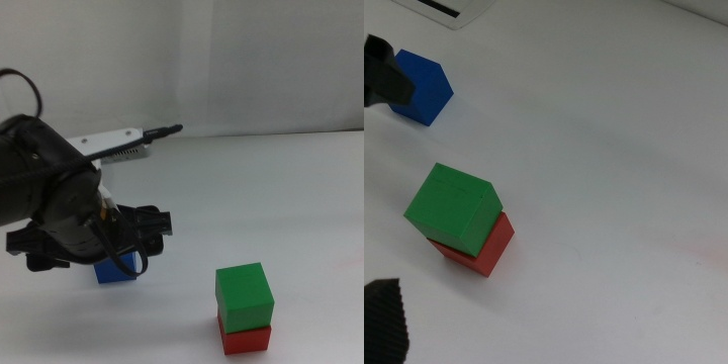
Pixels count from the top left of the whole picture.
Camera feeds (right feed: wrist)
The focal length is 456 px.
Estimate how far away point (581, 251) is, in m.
0.420
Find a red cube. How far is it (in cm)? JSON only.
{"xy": [493, 249], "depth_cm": 39.7}
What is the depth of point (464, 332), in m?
0.395
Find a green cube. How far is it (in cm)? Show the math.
Location: (454, 209)
Opposite edges: (419, 190), (491, 226)
Size in pixels = sqrt((491 - 419)^2 + (226 - 190)^2) = 80 px
Physical size: about 6.3 cm
Distance = focal length * physical size / size in pixels = 456 * 6.3 / 80 = 35.9 cm
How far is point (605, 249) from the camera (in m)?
0.419
